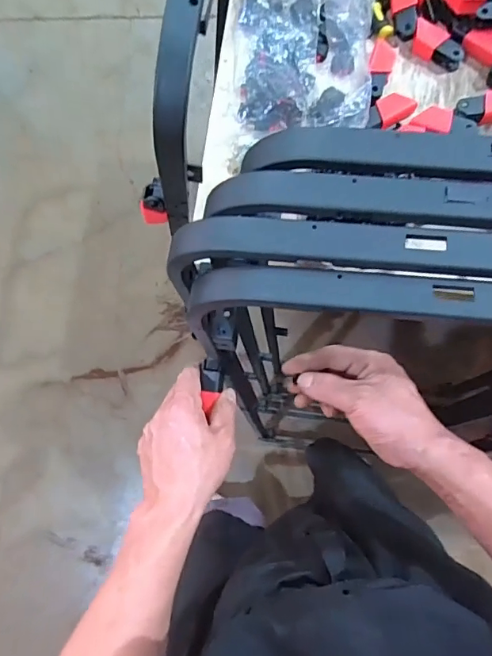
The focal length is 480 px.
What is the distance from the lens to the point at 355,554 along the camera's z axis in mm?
489

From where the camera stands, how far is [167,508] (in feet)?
1.38

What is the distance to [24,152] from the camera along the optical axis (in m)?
1.59

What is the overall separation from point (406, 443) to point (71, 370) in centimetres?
121.6

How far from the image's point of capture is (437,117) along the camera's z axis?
0.67 metres

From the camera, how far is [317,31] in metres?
0.70

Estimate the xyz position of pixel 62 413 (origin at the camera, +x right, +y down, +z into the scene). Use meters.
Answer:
(-0.557, 0.261, 1.445)

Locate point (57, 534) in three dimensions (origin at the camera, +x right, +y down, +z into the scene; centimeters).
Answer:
(-53.9, 58.9, 135.8)

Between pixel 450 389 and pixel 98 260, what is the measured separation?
112.2 cm

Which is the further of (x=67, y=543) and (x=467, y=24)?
(x=67, y=543)

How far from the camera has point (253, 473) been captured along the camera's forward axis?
136.3cm

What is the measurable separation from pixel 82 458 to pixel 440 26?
132.3 centimetres

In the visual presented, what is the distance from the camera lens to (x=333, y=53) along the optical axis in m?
0.70

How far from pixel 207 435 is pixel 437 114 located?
1.776ft

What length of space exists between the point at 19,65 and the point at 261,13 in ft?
4.04

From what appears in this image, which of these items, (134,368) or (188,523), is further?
(134,368)

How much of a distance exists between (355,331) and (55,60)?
130.2 cm

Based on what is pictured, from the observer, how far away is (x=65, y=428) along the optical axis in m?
1.44

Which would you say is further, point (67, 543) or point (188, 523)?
point (67, 543)

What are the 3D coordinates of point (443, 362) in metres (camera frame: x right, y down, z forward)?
(0.567, 0.099, 1.401)

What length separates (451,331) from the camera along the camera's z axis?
1373 mm

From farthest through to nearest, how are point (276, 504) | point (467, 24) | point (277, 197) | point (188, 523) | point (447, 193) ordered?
point (276, 504) > point (467, 24) > point (188, 523) > point (277, 197) > point (447, 193)

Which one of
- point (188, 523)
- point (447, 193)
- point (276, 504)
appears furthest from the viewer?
point (276, 504)
